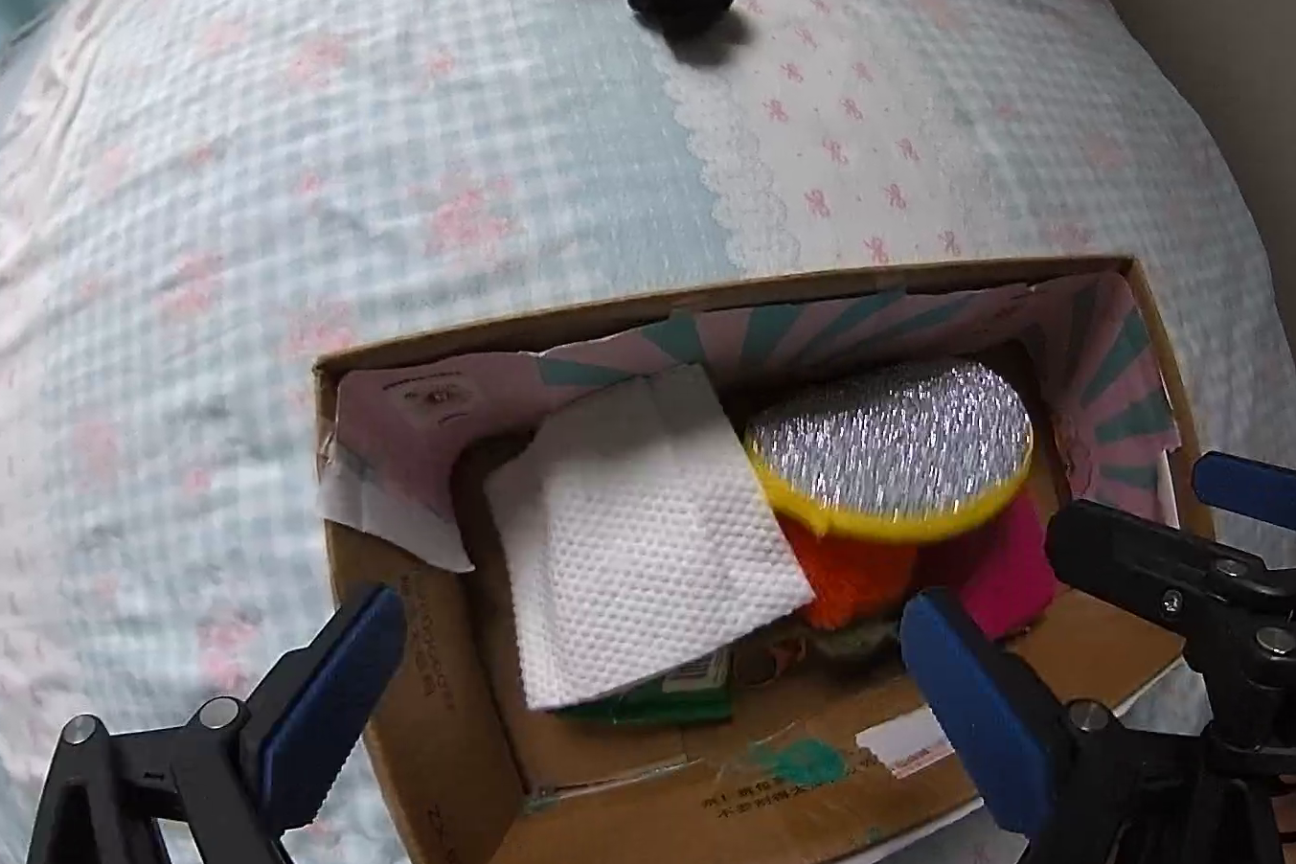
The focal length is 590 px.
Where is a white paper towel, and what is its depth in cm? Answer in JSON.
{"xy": [646, 544], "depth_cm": 19.0}
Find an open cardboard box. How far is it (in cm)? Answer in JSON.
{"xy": [705, 840], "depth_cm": 15.0}
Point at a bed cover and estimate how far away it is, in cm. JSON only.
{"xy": [272, 238], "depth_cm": 24.8}
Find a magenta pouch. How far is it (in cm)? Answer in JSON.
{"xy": [1006, 588], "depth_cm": 20.0}
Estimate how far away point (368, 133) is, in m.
0.263
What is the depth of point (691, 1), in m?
0.265
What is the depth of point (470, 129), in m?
0.269
